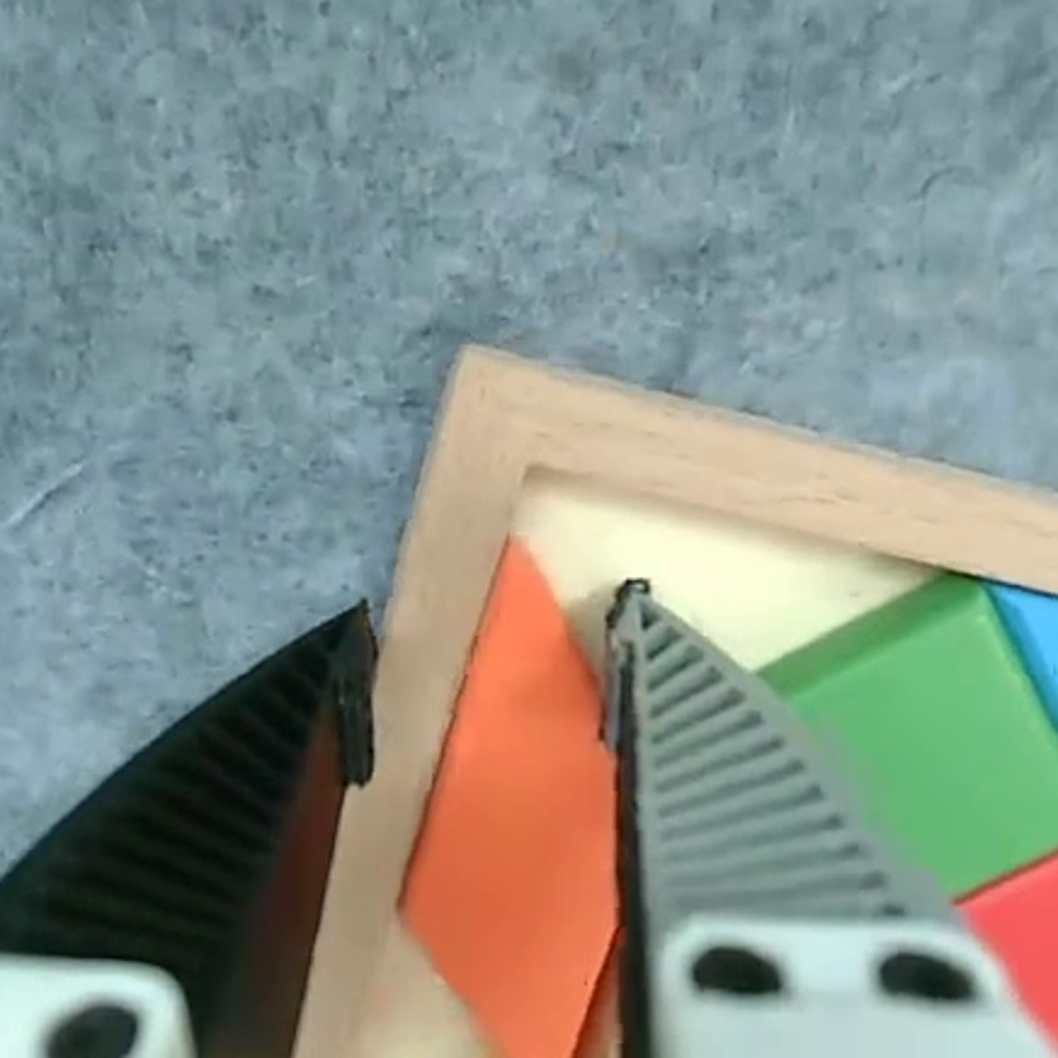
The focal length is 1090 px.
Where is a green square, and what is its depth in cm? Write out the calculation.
Location: (913, 692)
Edge pixels: (866, 617), (998, 874)
Size in pixels = sqrt((998 - 866)^2 + (874 - 617)^2) = 289 px
Physical size: about 3.5 cm
Distance = focal length * physical size / size in pixels = 1090 * 3.5 / 289 = 13.2 cm
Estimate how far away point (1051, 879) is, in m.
0.128
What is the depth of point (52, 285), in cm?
11.9
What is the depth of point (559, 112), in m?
0.114
